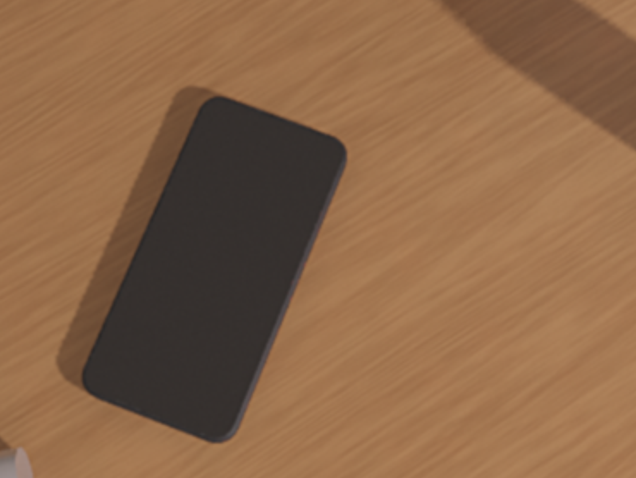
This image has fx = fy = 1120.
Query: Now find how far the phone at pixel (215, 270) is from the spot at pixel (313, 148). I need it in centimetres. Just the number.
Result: 7.1
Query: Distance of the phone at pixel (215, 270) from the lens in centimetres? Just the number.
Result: 49.1
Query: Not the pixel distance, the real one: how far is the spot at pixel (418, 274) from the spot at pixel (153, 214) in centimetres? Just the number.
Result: 12.1
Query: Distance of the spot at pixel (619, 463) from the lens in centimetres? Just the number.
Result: 47.2
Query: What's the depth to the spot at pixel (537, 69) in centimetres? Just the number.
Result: 52.7
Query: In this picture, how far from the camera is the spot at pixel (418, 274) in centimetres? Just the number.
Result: 49.8
